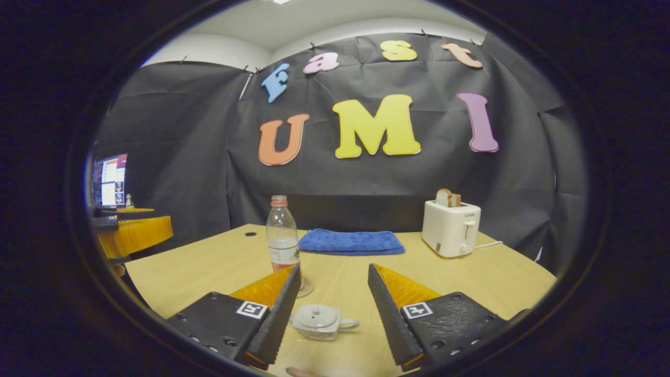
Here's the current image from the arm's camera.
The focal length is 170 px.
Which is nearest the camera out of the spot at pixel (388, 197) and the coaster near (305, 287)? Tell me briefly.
The coaster near (305, 287) is nearer.

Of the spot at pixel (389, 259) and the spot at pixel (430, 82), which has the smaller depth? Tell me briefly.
That's the spot at pixel (389, 259).

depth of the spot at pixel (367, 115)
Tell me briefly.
25.5in or so.

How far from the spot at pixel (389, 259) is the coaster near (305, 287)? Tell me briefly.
Looks like 10.0in.

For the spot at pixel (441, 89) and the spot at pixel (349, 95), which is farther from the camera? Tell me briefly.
The spot at pixel (349, 95) is the more distant one.

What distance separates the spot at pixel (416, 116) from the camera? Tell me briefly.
Depth: 22.0in.

